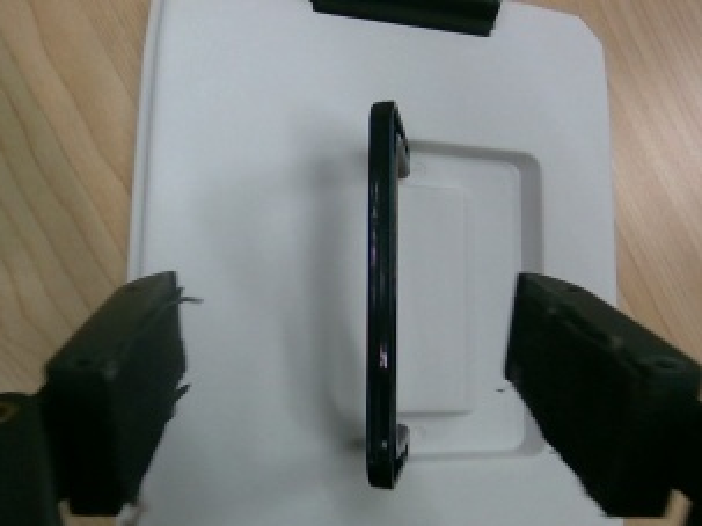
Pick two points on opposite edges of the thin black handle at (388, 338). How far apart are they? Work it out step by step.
Actual span ≈ 10.3 cm
Endpoints: (388, 103), (388, 487)
Span in pixels = 487 - 103 = 384 px
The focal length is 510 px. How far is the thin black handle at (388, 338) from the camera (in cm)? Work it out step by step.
Depth = focal length × actual span / span in pixels = 510 × 10.3 / 384 = 13.7 cm
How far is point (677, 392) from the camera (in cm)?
6.5
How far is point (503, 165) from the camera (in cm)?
19.0
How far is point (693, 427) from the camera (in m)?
0.067
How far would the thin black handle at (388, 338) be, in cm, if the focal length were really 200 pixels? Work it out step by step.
Depth = focal length × actual span / span in pixels = 200 × 10.3 / 384 = 5.4 cm
